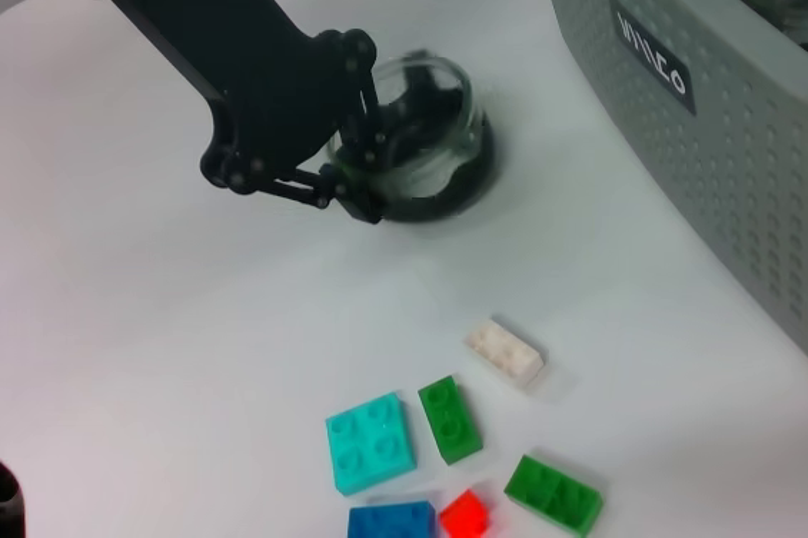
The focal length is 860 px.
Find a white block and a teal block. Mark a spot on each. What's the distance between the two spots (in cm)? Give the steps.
White block: pixel (501, 348), depth ~ 35.8 cm
Teal block: pixel (366, 437), depth ~ 35.0 cm
Difference in the image plane ~ 6.4 cm
Depth difference = 35.8 - 35.0 = 0.8 cm
Straight-line distance = sqrt(difference in the image plane**2 + depth difference**2) = sqrt(6.4**2 + 0.8**2) = 6.4 cm
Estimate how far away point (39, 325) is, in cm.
45.5
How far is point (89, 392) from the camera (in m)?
0.417
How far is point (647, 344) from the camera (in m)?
0.346
